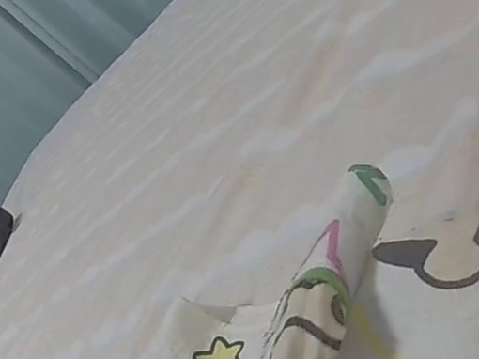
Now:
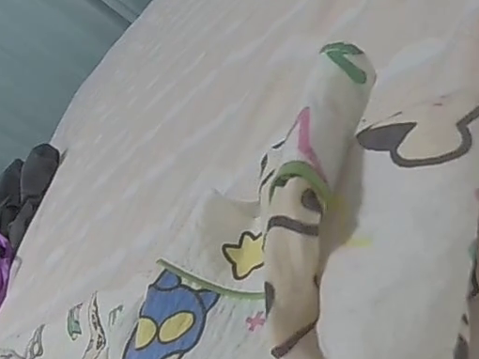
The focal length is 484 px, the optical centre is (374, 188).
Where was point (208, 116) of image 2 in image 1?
[172, 204]
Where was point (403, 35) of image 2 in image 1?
[386, 140]
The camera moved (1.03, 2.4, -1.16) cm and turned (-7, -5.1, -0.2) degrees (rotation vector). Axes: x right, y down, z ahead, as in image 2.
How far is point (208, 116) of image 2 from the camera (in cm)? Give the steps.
Match in image 1: (172, 204)
Lens distortion: too large to triangulate
Depth by eye ≈ 34.6 cm
